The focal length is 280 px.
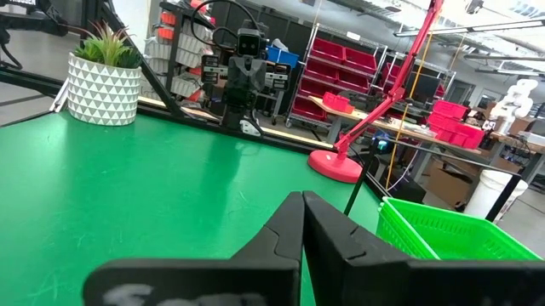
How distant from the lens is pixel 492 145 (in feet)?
9.459

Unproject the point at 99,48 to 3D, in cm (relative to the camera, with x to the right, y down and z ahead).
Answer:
(-34.2, -21.2, 54.0)

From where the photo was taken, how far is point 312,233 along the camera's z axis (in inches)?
3.30

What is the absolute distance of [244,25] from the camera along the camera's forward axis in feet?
1.953

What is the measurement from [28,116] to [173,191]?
13.68 inches

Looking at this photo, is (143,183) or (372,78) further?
(372,78)

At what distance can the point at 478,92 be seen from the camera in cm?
457.7

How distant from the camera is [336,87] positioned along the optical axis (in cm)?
368.3

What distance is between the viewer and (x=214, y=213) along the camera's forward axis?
15.54 inches

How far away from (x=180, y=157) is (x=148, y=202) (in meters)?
0.168

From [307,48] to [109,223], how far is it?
396.1cm

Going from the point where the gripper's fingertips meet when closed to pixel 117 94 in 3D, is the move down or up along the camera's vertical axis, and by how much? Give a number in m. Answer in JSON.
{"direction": "up", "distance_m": 0.142}

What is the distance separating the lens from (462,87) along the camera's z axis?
458.6 centimetres

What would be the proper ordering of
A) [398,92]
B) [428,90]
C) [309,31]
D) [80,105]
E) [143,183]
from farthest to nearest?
[309,31]
[428,90]
[398,92]
[80,105]
[143,183]

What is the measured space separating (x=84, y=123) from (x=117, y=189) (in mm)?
258

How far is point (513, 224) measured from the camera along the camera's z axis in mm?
3003

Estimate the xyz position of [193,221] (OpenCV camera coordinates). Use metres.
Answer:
(-0.104, 0.087, 0.365)

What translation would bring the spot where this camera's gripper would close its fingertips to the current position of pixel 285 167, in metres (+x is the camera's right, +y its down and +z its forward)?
(0.020, 0.010, 0.532)

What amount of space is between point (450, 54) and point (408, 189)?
314.3 centimetres

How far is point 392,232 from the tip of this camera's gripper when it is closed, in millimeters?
212

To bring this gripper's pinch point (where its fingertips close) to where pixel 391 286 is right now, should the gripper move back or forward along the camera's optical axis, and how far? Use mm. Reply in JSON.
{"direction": "back", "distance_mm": 68}

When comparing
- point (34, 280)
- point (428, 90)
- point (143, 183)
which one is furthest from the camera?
point (428, 90)

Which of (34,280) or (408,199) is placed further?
(408,199)

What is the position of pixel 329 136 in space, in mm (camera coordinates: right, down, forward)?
(588, -195, 2839)

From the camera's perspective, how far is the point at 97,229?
304 millimetres

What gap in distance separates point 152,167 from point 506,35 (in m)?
5.359

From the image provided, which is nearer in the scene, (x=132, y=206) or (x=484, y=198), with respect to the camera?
(x=132, y=206)
